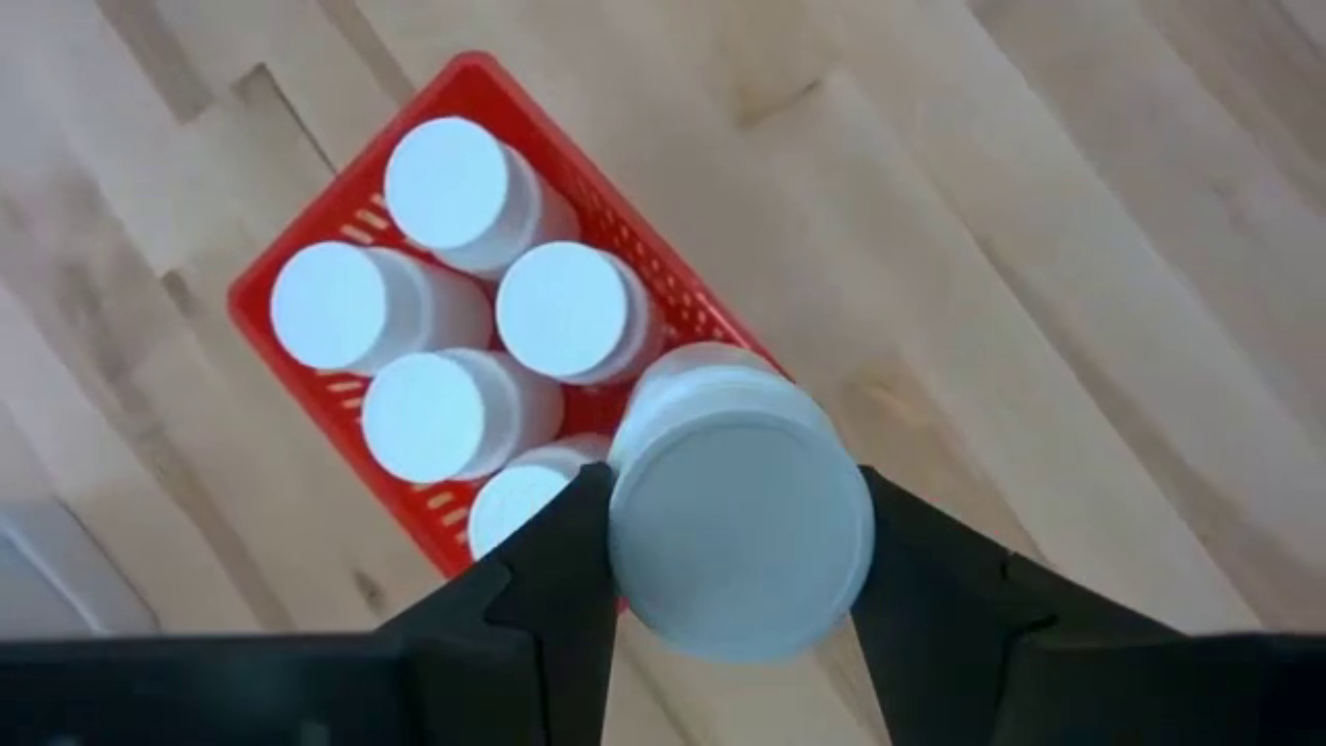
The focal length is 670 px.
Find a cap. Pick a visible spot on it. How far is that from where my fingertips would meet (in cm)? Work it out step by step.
Where the fingertips would meet: pixel (730, 497), depth ≈ 11.0 cm
Cap: pixel (738, 527), depth ≈ 8.8 cm
Forward = object depth − fingertip depth = 8.8 − 11.0 = -2.2 cm
Right of the fingertips ≈ -0.1 cm
Down from the fingertips ≈ 0.0 cm
Total distance = √(forward² + right² + down²) = √((-2.2)² + (-0.1)² + 0.0²) = 2.2 cm
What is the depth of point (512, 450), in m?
0.190
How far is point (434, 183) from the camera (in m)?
0.179
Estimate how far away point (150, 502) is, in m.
0.270
